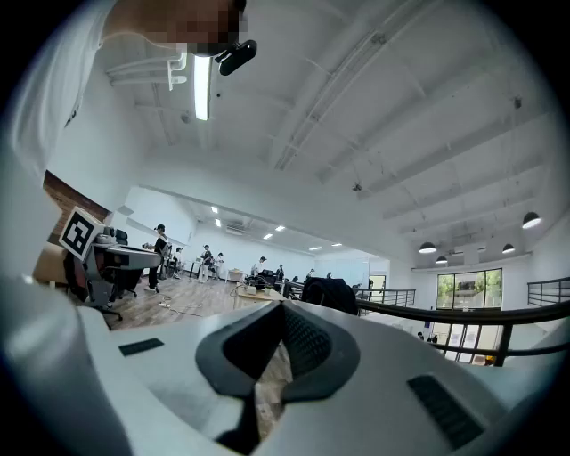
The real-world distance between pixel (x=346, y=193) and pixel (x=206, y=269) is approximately 6.06 meters.
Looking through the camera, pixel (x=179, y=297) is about 2.62 meters away.
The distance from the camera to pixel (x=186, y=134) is 2.05 meters.
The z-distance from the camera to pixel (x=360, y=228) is 3.70 meters.
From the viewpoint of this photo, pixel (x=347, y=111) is 1.58 meters away.
